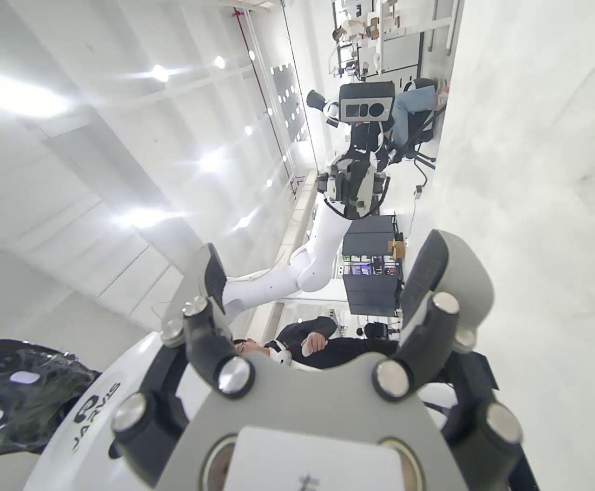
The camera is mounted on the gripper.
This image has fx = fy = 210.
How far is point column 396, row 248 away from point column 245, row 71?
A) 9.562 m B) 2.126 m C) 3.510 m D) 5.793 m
D) 5.793 m

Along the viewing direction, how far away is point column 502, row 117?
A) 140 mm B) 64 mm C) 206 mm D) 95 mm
C) 206 mm

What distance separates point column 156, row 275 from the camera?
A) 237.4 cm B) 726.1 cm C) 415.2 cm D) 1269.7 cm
C) 415.2 cm

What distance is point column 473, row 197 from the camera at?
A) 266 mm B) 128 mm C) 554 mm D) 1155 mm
A) 266 mm

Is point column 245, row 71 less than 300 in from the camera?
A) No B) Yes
B) Yes

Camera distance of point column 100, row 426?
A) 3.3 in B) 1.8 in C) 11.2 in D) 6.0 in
C) 11.2 in

